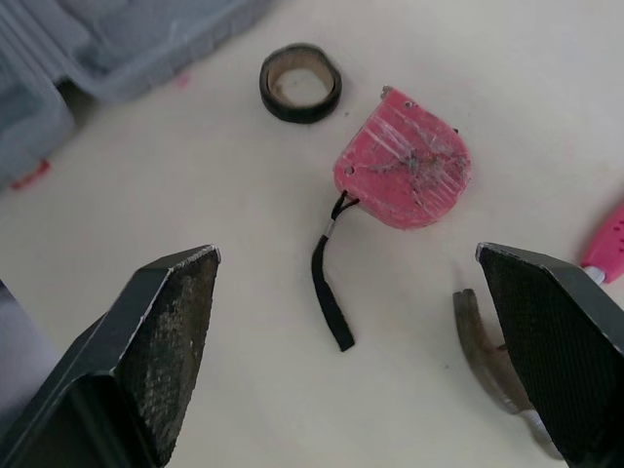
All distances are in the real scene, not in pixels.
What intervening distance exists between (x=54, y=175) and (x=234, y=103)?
9.6 centimetres

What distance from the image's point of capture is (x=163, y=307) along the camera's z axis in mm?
66

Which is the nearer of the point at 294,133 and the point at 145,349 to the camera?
the point at 145,349

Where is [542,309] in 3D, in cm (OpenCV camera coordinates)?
(4.4, 1.4, 7.3)

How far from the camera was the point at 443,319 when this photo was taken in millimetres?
178

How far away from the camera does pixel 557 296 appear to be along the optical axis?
69 mm

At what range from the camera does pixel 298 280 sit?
18.1 cm

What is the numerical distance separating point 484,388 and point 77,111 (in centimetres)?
23.8

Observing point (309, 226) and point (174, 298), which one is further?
point (309, 226)

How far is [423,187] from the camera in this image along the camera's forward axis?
176 millimetres

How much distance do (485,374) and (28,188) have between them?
0.750 ft

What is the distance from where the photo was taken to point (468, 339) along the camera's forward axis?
0.17m

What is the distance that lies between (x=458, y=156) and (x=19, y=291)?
0.21 meters

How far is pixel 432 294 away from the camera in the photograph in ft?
0.59

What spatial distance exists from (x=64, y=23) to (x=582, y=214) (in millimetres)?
283

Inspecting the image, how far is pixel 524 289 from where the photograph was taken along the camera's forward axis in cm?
8.0

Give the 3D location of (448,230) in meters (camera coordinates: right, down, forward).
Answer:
(0.066, -0.004, 0.190)

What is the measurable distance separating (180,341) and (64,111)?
16.1cm

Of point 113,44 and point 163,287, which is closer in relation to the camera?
point 163,287

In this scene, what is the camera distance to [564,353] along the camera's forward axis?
6.7 cm

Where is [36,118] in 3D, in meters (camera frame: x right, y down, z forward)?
(-0.131, -0.057, 0.177)
